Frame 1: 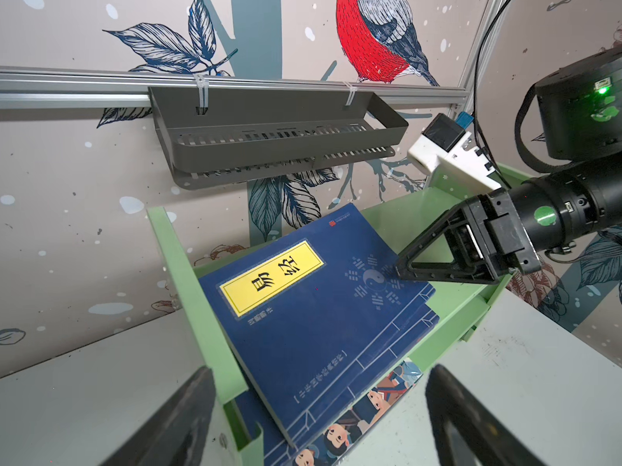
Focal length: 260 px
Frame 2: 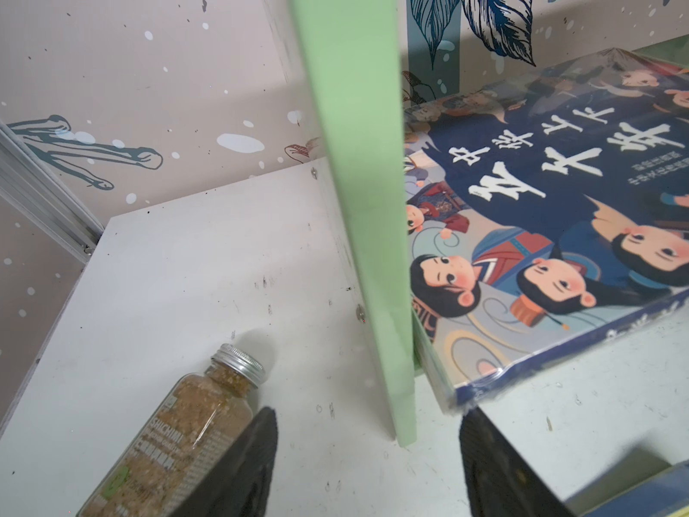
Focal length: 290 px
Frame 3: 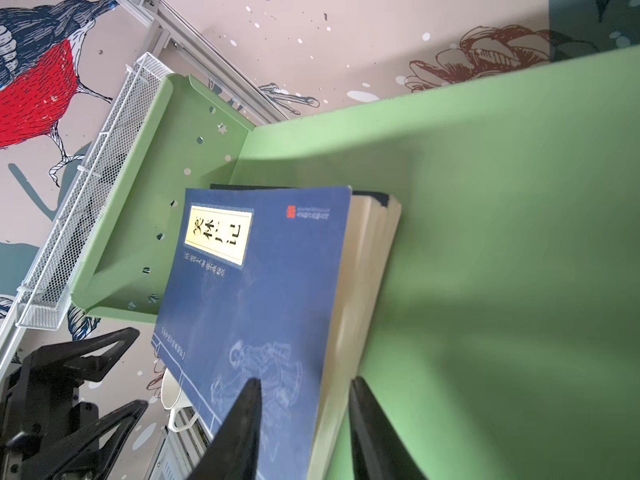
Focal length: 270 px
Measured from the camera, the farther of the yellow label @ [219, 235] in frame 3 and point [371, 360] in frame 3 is the yellow label @ [219, 235] in frame 3.
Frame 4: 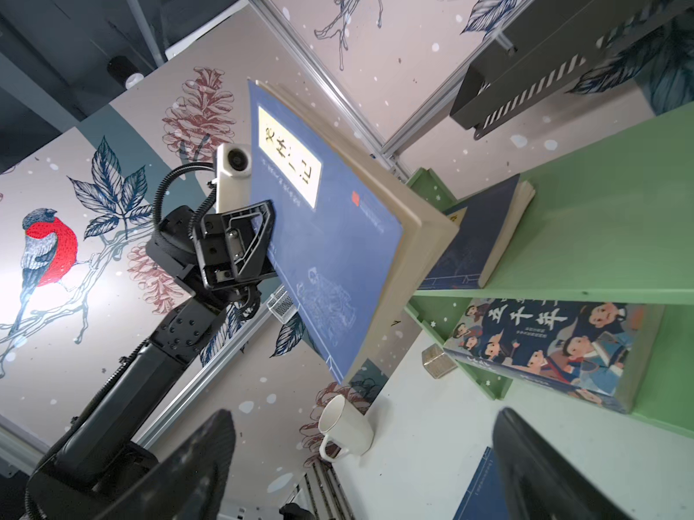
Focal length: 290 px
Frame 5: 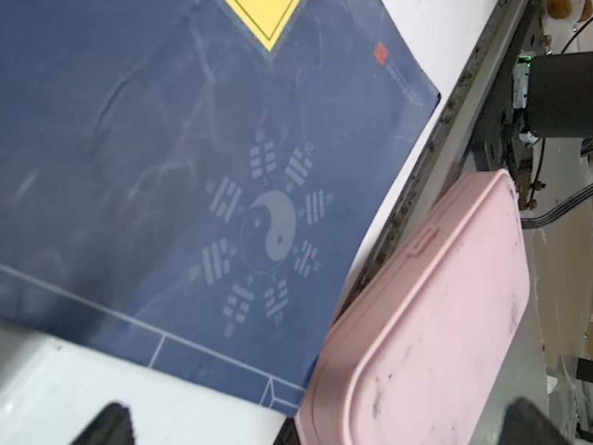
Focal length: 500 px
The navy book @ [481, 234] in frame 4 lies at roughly 30.7 centimeters from the camera.
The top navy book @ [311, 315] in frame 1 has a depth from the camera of 22.2 centimeters.
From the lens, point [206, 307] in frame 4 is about 36.5 centimeters away.
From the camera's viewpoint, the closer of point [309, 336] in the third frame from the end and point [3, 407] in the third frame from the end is point [309, 336] in the third frame from the end.
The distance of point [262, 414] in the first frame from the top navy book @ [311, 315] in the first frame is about 7.4 centimeters.
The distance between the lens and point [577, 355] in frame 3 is 8.6 centimeters.
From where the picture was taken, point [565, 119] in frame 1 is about 18.6 centimeters away.
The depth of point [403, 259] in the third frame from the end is 12.8 centimeters.
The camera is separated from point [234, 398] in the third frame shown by 13.7 centimeters.
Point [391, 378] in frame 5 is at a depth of 19.6 centimeters.
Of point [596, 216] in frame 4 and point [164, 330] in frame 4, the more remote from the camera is point [164, 330] in frame 4.
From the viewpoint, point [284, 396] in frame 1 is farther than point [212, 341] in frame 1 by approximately 4.2 centimeters.
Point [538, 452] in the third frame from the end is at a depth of 8.5 centimeters.
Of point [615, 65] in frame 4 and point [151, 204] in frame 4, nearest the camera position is point [615, 65] in frame 4.
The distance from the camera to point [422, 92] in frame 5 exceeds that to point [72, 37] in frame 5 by 12.3 centimeters.
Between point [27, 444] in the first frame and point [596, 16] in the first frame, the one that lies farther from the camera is point [596, 16] in the first frame.
